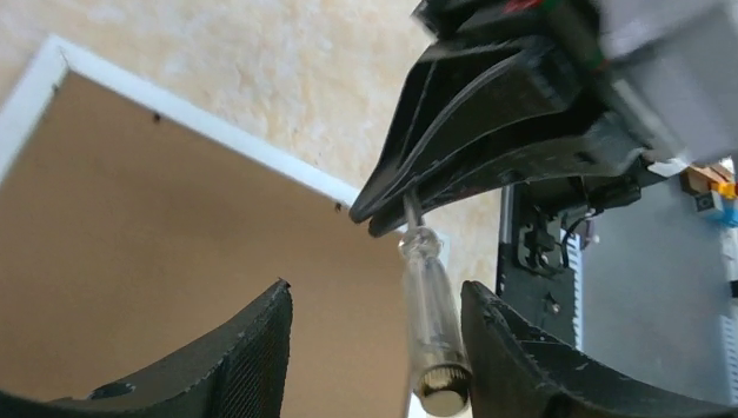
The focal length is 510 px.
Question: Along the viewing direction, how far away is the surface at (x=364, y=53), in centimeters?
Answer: About 52.0 cm

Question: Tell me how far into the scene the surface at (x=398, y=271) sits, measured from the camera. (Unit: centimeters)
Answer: About 43.3 cm

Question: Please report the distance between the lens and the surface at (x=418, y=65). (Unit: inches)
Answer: About 9.1 in

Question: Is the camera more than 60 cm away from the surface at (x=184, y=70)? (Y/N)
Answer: N

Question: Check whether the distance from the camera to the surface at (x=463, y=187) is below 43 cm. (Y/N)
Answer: Y

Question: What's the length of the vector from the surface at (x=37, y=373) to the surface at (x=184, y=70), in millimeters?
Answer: About 239 mm

